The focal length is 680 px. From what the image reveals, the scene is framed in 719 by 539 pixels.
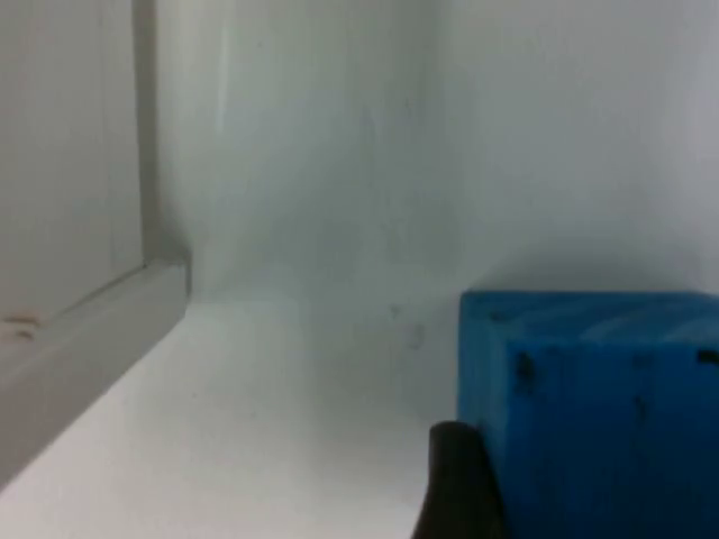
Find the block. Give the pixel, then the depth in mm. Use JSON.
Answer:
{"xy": [595, 416], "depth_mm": 93}

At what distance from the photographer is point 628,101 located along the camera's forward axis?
13.6 centimetres

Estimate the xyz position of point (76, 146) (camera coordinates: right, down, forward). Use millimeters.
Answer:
(-40, -20, 97)

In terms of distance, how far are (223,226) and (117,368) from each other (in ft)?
0.15

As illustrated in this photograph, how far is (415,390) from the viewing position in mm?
143

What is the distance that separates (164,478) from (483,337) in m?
0.08

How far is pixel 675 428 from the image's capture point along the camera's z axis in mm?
92

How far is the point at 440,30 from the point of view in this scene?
13.6 centimetres

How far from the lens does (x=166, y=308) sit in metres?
0.13

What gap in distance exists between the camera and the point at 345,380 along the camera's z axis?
0.469 feet

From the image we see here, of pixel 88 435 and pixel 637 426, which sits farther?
pixel 88 435

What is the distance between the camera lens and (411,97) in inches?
5.40

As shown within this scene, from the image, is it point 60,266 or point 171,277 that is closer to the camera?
point 60,266

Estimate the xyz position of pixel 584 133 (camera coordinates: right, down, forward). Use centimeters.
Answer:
(4.5, -3.1, 13.7)

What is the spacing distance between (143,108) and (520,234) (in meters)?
0.08

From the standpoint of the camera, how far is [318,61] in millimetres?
137

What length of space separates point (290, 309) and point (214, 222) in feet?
0.08
